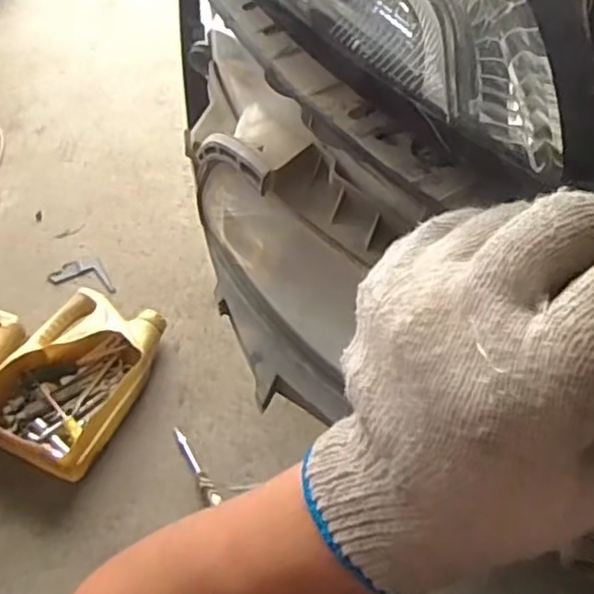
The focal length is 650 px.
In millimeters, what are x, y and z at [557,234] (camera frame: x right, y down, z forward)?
(65, -16, 164)

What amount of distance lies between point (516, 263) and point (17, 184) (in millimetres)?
1526

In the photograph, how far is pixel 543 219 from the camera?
0.167 m

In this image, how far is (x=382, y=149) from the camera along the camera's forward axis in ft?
0.811

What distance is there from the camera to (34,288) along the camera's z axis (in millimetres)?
1300

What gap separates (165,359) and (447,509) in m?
1.036

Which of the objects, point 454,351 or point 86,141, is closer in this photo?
point 454,351

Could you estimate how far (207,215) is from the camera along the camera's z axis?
1.570 ft

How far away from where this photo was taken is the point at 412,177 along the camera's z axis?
23.8cm

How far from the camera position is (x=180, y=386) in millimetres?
1149

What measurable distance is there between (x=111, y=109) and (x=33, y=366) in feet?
2.570

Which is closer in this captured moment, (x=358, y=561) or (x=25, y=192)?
(x=358, y=561)

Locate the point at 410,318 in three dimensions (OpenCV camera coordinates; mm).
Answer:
(30, 5, 177)

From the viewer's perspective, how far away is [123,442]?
1.116m

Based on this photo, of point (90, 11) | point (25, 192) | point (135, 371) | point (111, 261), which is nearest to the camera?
point (135, 371)

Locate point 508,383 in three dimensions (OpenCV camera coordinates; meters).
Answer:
(0.049, 0.020, 0.157)

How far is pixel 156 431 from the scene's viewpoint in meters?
1.112

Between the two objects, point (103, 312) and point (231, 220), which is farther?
point (103, 312)

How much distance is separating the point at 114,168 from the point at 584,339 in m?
1.461

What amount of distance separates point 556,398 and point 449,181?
103mm

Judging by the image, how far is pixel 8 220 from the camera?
1.404m

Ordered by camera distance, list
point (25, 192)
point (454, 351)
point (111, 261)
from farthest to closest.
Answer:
point (25, 192), point (111, 261), point (454, 351)

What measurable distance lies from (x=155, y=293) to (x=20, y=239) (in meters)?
0.345
